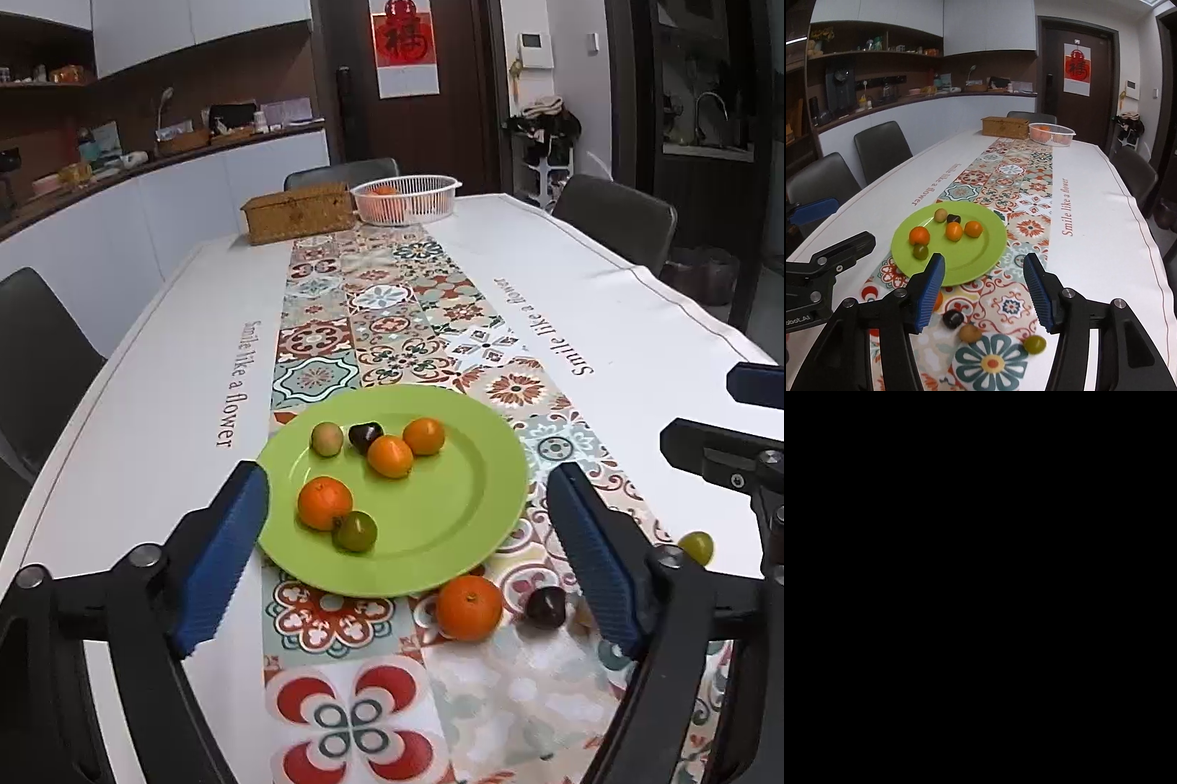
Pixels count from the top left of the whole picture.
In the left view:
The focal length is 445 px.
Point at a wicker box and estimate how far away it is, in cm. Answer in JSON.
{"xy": [299, 212], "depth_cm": 97.5}
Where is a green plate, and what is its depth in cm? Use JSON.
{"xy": [457, 511], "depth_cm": 30.8}
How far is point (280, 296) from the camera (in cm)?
70.3
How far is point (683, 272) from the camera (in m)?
1.875
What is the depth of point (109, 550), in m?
0.289
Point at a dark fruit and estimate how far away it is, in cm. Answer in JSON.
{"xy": [364, 435], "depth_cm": 36.3}
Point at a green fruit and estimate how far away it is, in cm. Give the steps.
Location: (355, 530)
Edge pixels: (333, 528), (378, 536)
Apparent size = √((378 − 333)² + (536 − 528)²) = 46 px
Physical size ≈ 3.0 cm
Distance = focal length × physical size ÷ apparent size = 445 × 3.0 ÷ 46 = 29.0 cm
